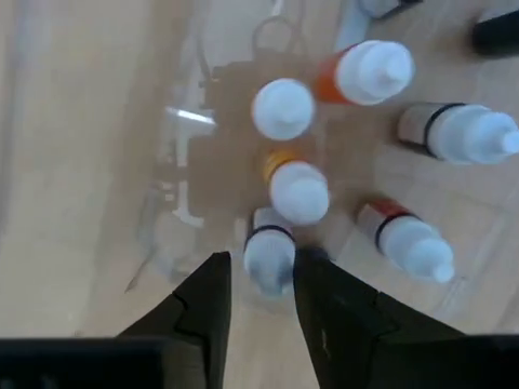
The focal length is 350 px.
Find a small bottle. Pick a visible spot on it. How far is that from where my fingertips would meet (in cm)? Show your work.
Where the fingertips would meet: at (259, 259), depth ≈ 11.0 cm
Small bottle: at (410, 242), depth ≈ 11.0 cm
Ahead = object depth - fingertip depth = 11.0 - 11.0 = 0.0 cm
Right of the fingertips ≈ 4.8 cm
Down from the fingertips ≈ -0.5 cm
Distance = sqrt(ahead^2 + right^2 + down^2) = sqrt(0.0^2 + 4.8^2 + (-0.5)^2) = 4.8 cm
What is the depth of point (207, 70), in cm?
13.1
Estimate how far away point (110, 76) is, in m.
0.133
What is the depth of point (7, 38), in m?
0.131
